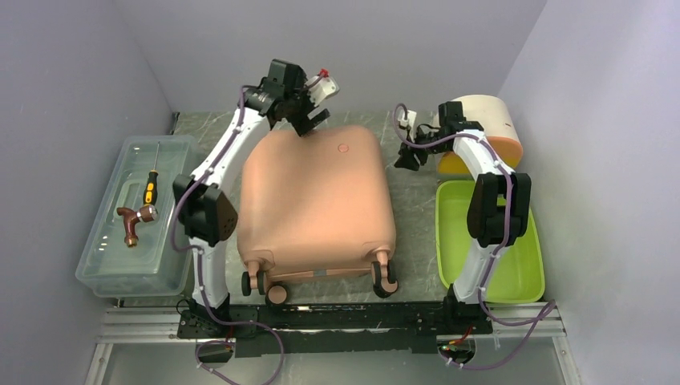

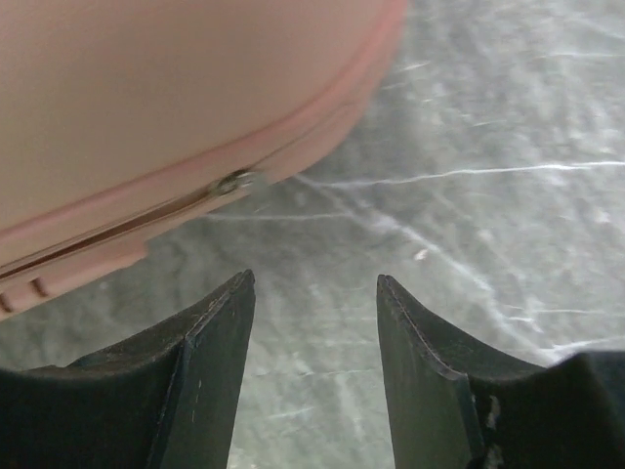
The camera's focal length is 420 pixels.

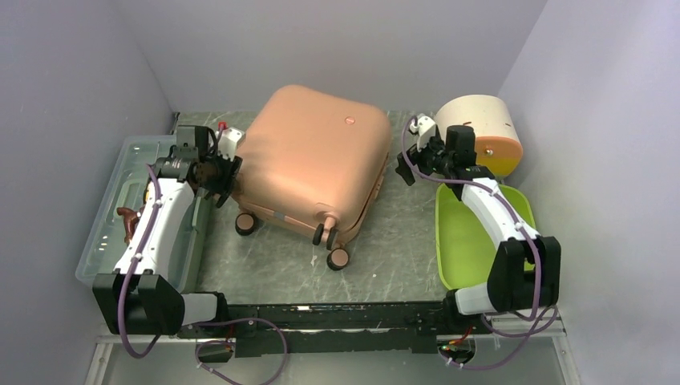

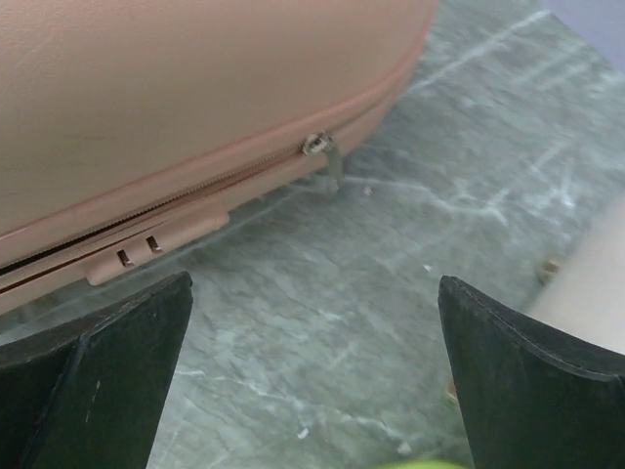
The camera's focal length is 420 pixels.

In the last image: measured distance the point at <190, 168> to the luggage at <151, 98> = 3.8 cm.
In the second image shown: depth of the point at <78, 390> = 4.7 cm.
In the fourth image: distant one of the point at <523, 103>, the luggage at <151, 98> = The point at <523, 103>.
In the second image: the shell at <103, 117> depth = 12.2 cm.
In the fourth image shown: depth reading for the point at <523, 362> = 8.1 cm.
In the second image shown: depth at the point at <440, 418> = 6.0 cm.
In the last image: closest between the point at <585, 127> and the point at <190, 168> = The point at <190, 168>.
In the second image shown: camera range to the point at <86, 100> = 11.7 cm.
